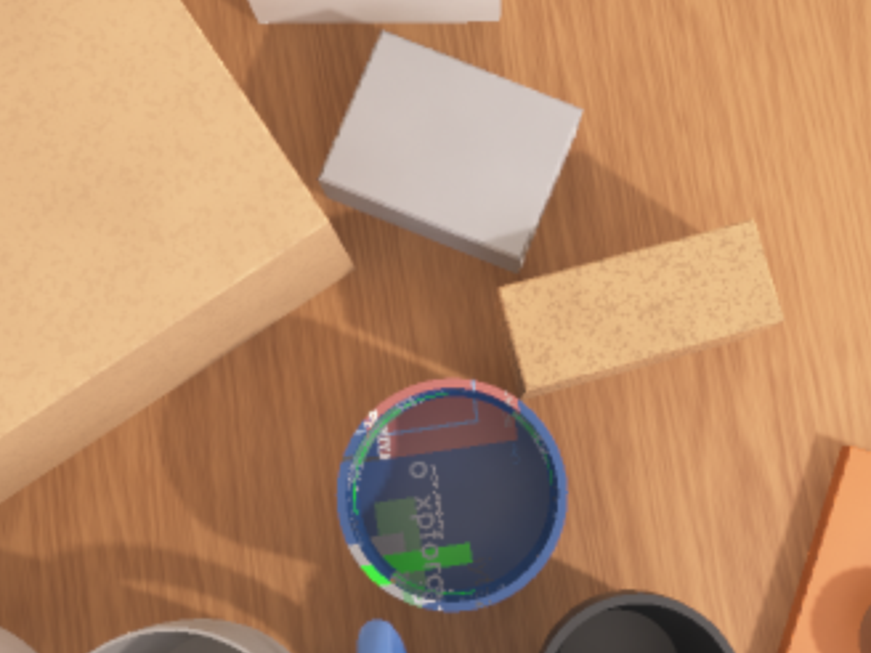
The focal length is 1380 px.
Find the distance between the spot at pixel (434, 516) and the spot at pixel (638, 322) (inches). 4
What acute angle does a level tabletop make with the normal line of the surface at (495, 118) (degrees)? 90
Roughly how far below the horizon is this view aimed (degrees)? 84
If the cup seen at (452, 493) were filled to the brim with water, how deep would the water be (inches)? 2
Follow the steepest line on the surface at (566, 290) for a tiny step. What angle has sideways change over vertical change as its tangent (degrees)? 90
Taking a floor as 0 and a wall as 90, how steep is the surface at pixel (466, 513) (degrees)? 0
